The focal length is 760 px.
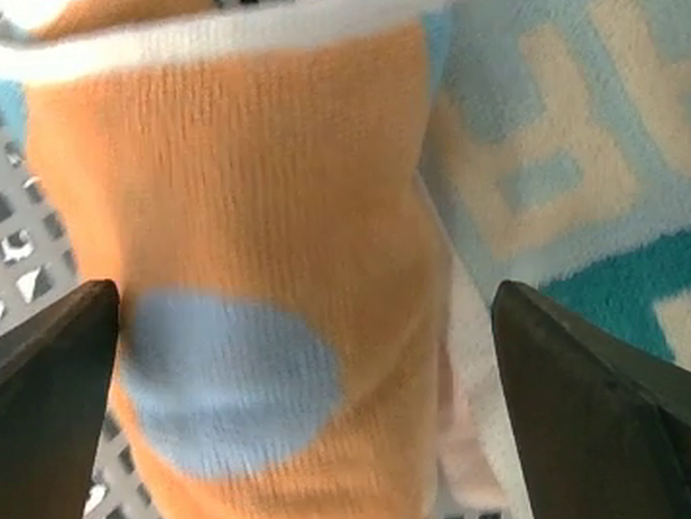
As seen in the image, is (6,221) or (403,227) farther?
(6,221)

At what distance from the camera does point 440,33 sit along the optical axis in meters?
0.13

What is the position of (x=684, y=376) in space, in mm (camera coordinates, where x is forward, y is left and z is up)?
(97, -42, -14)

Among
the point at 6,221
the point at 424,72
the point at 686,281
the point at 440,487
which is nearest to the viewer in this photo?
the point at 424,72

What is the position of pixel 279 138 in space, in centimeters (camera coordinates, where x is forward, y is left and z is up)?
(12.5, 1.1, 2.0)

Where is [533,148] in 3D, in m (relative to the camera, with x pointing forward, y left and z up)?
(0.155, -0.038, 0.023)

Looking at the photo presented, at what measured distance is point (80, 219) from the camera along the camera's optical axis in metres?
0.14

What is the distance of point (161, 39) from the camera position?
120mm

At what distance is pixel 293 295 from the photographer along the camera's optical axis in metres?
0.14

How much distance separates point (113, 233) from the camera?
0.14m

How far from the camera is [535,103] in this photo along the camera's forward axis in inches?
5.95

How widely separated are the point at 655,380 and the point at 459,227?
0.08m

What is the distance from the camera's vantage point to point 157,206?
5.12 inches

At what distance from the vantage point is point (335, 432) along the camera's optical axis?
14.8cm

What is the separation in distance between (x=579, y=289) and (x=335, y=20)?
0.266ft

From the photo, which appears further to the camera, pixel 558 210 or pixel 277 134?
pixel 558 210

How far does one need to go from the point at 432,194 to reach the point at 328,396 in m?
0.05

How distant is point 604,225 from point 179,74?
9.2 centimetres

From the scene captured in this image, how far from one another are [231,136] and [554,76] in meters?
0.07

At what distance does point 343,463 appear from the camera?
5.91 inches

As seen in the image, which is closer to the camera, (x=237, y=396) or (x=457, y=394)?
(x=237, y=396)

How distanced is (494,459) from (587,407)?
85 millimetres

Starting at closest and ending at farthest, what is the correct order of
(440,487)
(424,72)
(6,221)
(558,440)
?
(558,440), (424,72), (6,221), (440,487)
